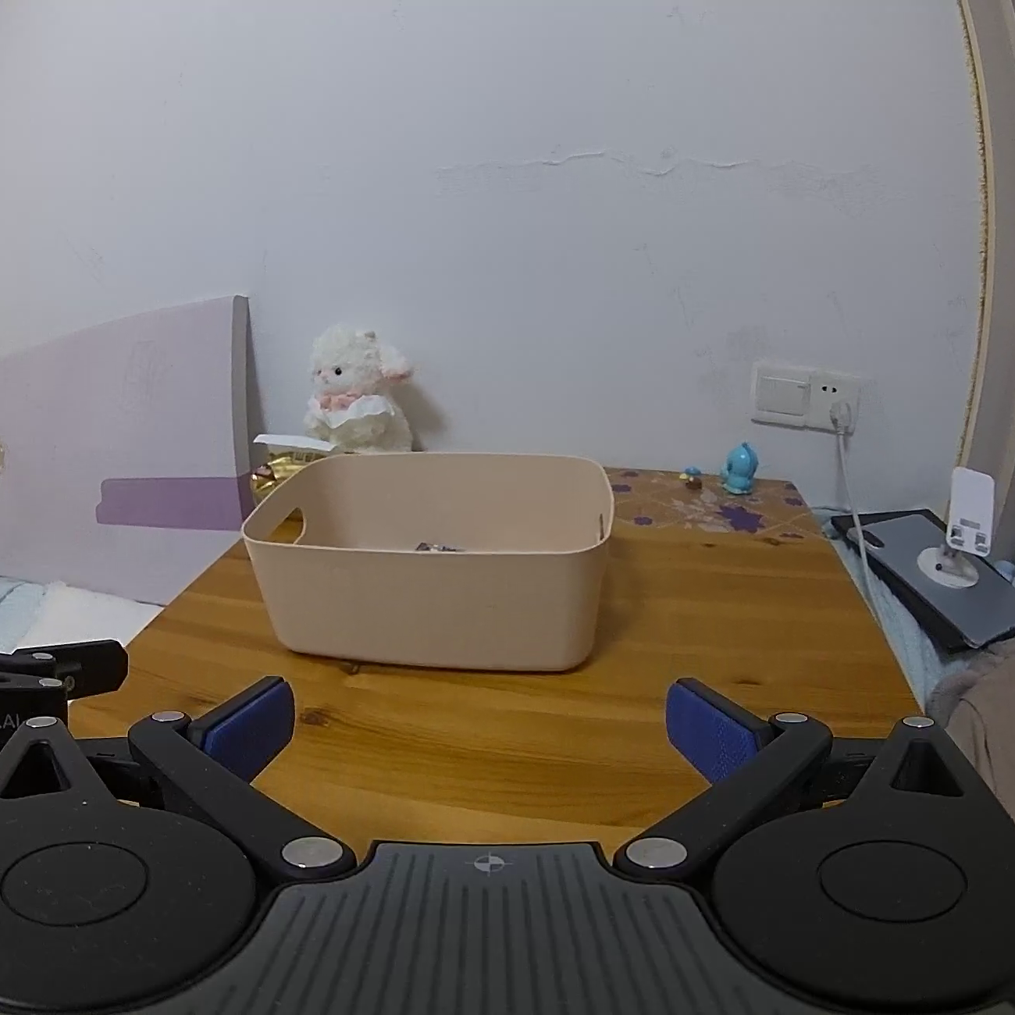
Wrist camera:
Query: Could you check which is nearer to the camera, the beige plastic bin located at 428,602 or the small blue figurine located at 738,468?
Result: beige plastic bin
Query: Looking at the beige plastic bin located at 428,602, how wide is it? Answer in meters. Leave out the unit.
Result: 0.269
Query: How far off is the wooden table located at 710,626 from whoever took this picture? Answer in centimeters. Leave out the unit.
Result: 50.5
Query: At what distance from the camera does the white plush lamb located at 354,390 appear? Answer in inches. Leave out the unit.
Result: 30.1
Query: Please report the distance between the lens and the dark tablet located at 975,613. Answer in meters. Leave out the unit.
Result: 0.539
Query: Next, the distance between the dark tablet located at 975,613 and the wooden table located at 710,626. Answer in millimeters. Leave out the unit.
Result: 407
